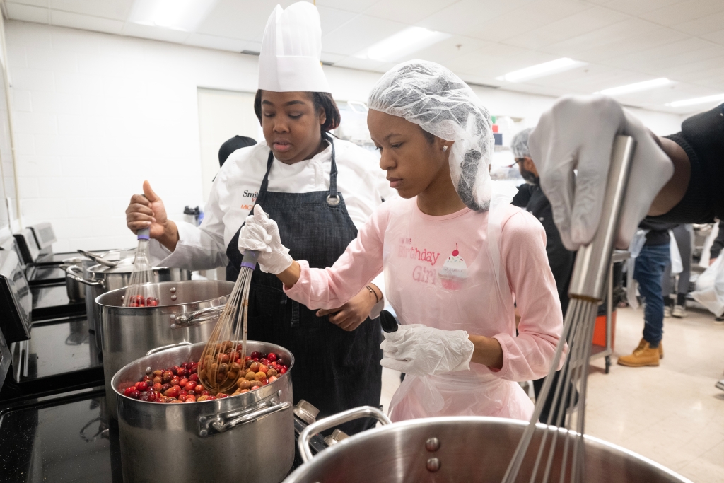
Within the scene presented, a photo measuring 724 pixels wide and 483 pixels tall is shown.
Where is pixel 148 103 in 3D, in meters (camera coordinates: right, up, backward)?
(-2.11, 1.36, -4.47)

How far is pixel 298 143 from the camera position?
1399mm

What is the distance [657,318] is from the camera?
3.59 meters

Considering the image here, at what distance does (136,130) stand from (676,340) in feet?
18.2

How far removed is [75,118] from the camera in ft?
13.6

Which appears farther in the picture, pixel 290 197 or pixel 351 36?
pixel 351 36

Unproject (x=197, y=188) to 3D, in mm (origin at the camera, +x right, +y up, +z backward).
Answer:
(-1745, 563, -4812)

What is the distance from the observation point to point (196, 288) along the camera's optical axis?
1355mm

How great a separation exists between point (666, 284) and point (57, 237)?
585cm

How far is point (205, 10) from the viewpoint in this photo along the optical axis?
3.83 m

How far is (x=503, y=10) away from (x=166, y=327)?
13.2ft

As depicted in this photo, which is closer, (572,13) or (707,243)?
(572,13)

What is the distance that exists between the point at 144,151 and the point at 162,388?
426 centimetres

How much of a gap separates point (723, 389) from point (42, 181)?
18.5 feet

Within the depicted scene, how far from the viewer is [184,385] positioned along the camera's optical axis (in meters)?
0.83

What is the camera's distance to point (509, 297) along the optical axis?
0.98 meters

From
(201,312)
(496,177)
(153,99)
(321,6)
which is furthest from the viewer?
(496,177)

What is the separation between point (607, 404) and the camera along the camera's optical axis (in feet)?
9.78

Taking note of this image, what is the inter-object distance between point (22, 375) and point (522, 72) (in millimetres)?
6382

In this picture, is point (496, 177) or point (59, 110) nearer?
point (59, 110)

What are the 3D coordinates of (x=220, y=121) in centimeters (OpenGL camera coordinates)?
(-157, 133, -503)

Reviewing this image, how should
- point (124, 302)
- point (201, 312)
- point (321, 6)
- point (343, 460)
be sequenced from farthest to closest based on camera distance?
point (321, 6), point (124, 302), point (201, 312), point (343, 460)

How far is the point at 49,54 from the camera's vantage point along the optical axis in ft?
13.1
